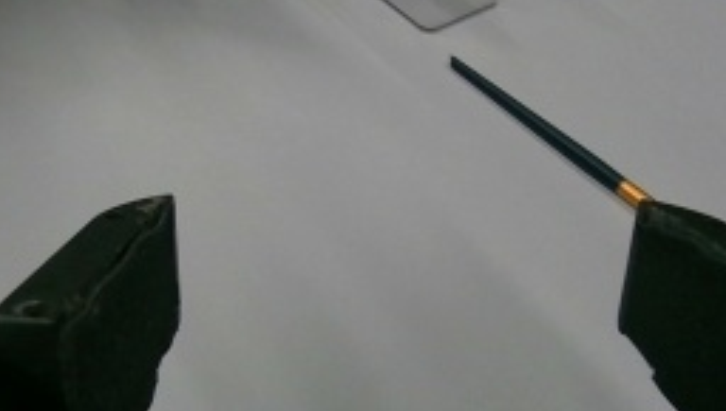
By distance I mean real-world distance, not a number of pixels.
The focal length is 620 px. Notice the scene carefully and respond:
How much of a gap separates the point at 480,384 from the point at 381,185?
3.71 inches

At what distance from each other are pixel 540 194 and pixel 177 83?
0.18 meters

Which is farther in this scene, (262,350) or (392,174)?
(392,174)

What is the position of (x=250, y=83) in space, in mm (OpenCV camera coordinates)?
(-57, -61, 307)

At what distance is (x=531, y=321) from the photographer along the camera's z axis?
0.774 ft

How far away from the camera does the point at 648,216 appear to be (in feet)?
0.31

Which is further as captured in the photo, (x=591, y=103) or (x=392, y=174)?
(x=591, y=103)

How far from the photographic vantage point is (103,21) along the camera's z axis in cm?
33.1

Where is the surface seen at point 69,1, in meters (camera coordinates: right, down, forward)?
(-0.168, -0.117, 0.341)

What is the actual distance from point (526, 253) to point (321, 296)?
0.279 feet

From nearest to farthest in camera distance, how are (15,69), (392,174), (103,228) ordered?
(103,228) → (392,174) → (15,69)

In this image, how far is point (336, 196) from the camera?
10.46 inches

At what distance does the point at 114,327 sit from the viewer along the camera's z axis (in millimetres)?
73

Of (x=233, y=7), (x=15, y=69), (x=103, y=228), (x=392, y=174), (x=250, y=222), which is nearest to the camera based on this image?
(x=103, y=228)

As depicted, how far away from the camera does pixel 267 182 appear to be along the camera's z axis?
10.57 inches

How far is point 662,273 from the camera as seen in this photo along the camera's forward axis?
9.1 centimetres

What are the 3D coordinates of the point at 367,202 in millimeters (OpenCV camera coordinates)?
(2, -1, 265)

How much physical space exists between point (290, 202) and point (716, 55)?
255 mm

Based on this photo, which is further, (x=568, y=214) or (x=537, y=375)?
(x=568, y=214)

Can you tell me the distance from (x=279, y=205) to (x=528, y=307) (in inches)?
4.27

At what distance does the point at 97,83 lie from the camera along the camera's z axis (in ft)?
0.98

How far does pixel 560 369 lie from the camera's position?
224 millimetres

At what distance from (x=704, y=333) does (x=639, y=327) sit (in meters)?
0.01
